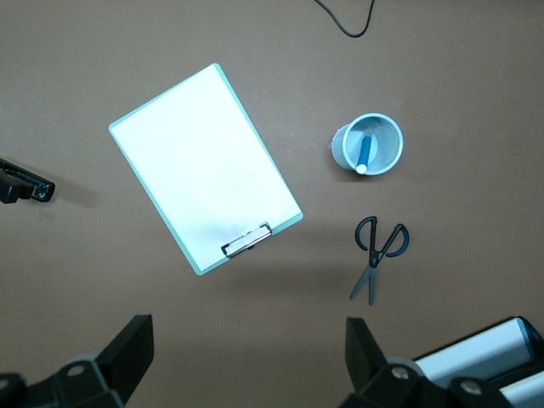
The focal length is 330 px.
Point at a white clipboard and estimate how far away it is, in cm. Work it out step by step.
Pixel: (193, 148)
Edges: (162, 94), (251, 247)
Apparent size = √((251 - 162)² + (247 - 94)²) = 177 px
True size ≈ 30.7 cm
Distance from the camera = focal length · true size / apparent size = 330 · 30.7 / 177 = 57.2 cm
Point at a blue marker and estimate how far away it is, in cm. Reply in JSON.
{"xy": [361, 166], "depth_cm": 46.6}
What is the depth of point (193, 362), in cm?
61.7
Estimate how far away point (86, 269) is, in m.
0.597
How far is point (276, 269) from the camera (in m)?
0.599
